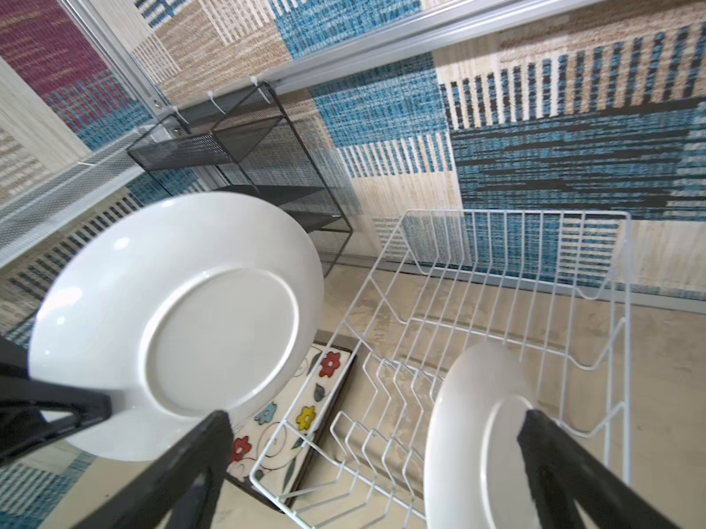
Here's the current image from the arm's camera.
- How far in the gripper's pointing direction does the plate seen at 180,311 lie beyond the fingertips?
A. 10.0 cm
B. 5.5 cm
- A.
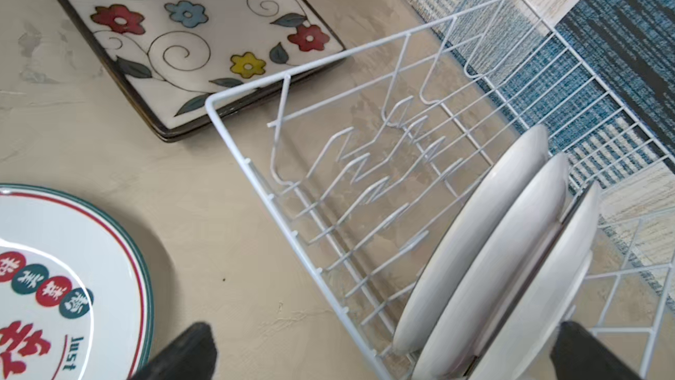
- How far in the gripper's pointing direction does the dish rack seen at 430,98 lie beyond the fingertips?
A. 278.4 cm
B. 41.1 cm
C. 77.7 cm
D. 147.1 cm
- B.
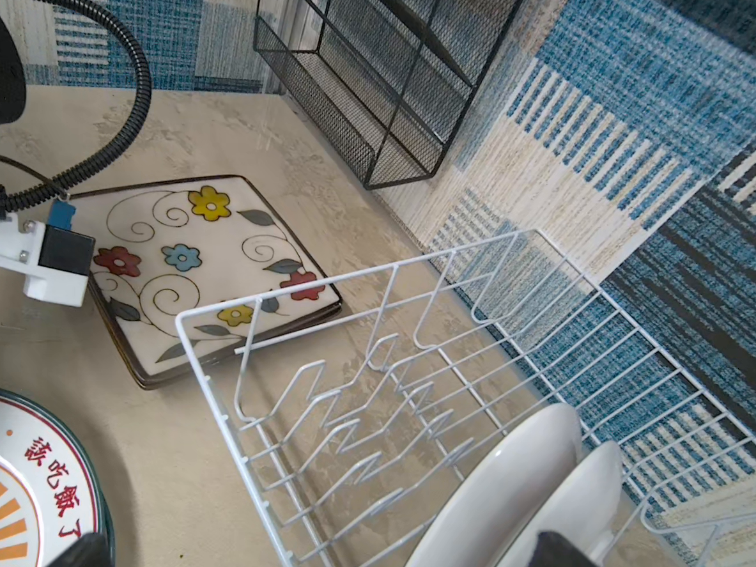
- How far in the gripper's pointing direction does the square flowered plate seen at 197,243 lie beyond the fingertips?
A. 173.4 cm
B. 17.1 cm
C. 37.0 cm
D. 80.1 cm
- C.
